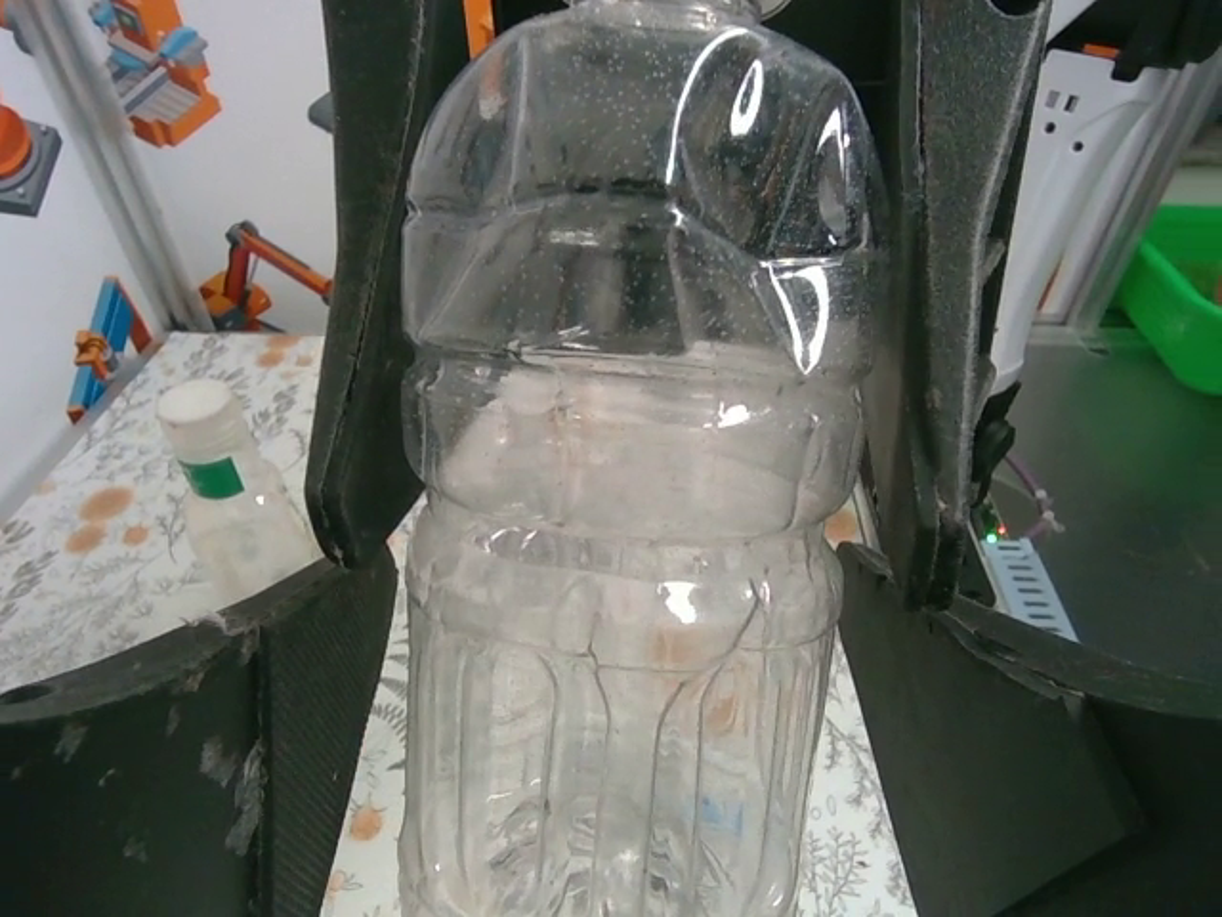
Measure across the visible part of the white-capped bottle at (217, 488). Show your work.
Physical size ≈ 5.2 cm
Opposite edges: (184, 507), (268, 461)
Size in pixels = sqrt((268 - 184)^2 + (507 - 461)^2) = 96 px
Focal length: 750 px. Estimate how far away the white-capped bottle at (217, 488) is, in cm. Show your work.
Depth = focal length * physical size / size in pixels = 750 * 5.2 / 96 = 40.6 cm
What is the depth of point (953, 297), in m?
0.086
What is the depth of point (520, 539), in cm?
8.9
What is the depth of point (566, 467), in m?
0.086
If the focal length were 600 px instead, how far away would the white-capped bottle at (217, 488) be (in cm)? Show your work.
Depth = focal length * physical size / size in pixels = 600 * 5.2 / 96 = 32.5 cm
